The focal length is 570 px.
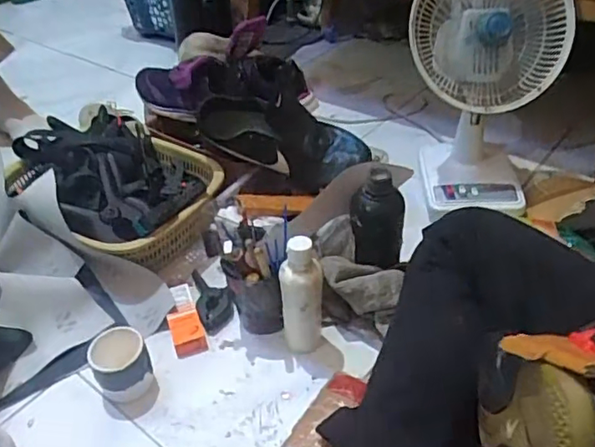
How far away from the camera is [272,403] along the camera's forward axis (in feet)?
2.16

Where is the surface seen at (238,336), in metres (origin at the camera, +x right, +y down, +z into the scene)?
(-0.076, 0.145, 0.732)

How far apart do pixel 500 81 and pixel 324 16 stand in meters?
0.73

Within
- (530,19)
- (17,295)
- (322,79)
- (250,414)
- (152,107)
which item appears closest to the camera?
(250,414)

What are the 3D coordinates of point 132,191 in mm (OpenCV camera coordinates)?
(-241, -47, 827)

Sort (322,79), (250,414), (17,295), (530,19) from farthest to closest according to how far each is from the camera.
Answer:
(322,79) > (530,19) > (17,295) > (250,414)

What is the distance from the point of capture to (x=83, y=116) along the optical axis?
104.9 cm

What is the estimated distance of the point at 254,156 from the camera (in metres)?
0.83

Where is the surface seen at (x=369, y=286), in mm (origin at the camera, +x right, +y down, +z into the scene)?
(86, 76, 693)

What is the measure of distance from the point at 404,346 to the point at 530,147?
2.101 feet

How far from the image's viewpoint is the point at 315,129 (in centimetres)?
82.1

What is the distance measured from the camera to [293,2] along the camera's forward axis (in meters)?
1.46

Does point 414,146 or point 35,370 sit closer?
point 35,370

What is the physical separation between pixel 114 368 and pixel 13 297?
214mm

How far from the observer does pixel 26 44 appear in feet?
4.76

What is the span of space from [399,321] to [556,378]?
288 mm

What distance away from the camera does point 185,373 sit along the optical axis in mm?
697

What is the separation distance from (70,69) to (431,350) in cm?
111.3

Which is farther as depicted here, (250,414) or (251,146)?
(251,146)

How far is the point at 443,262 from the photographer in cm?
60.8

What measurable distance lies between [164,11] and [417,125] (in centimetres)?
70.5

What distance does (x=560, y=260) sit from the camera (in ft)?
1.89
